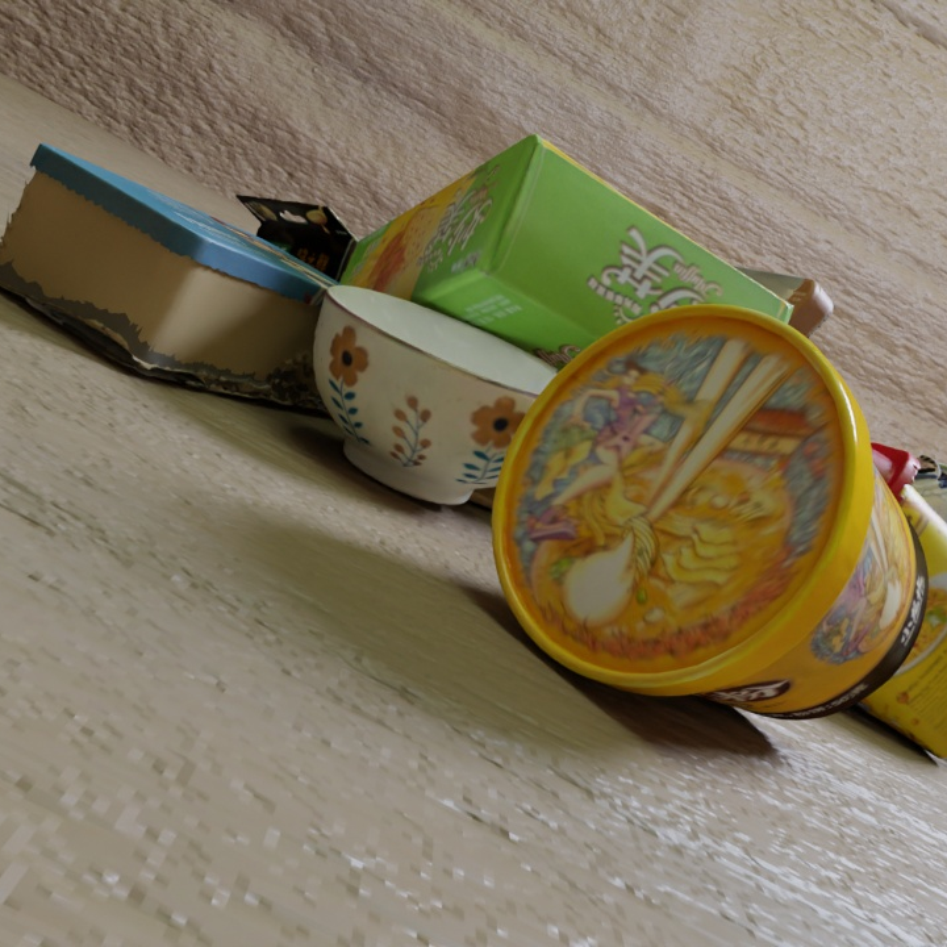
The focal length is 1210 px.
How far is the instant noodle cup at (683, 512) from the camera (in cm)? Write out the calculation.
Endpoints: (492, 550), (922, 550)
Actual span ~ 14.0 cm
Span in the image = 922 - 492 = 430 px
Depth = focal length * actual span / span in the image = 1210 * 14.0 / 430 = 39.4 cm
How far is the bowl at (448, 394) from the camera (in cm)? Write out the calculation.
Endpoints: (323, 294), (541, 392)
Actual span ~ 9.7 cm
Span in the image = sqrt((541 - 323)**2 + (392 - 294)**2) = 239 px
Depth = focal length * actual span / span in the image = 1210 * 9.7 / 239 = 49.1 cm
